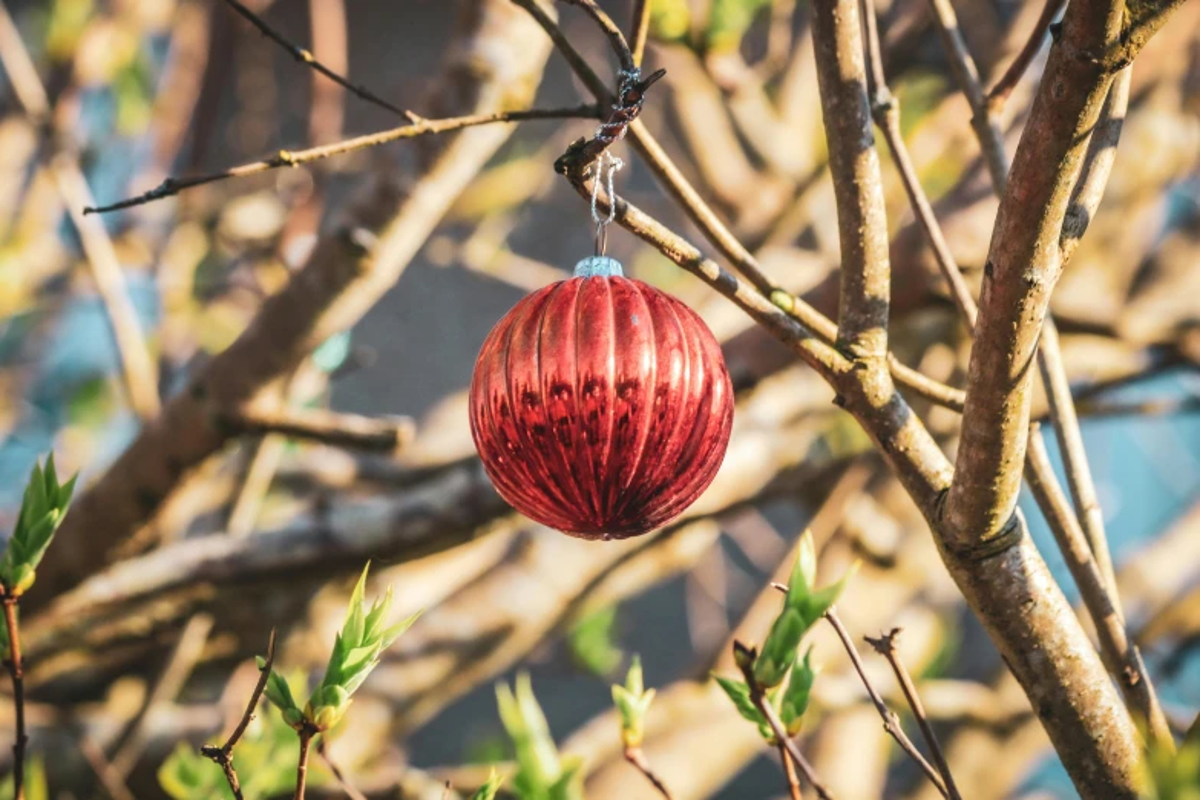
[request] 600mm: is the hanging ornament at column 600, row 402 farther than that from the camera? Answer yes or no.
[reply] No
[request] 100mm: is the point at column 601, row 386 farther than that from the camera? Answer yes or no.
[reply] Yes
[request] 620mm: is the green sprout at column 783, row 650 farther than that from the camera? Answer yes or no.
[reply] No
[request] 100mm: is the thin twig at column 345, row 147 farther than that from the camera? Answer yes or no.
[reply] Yes
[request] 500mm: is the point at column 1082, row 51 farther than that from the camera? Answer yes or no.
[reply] No
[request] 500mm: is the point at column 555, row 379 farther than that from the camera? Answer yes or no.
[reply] No
